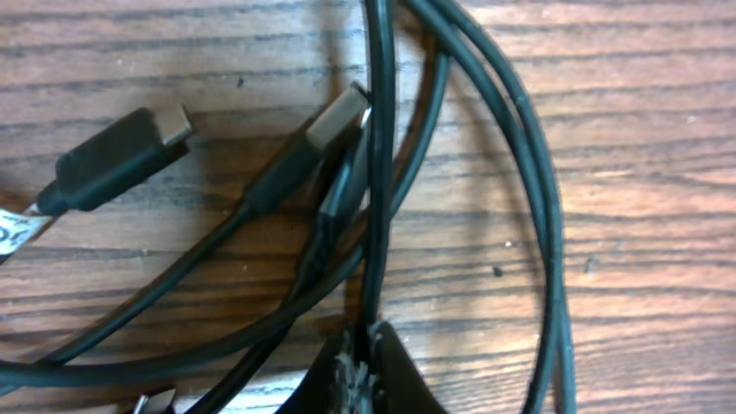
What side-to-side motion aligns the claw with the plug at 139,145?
4.4 centimeters to the left
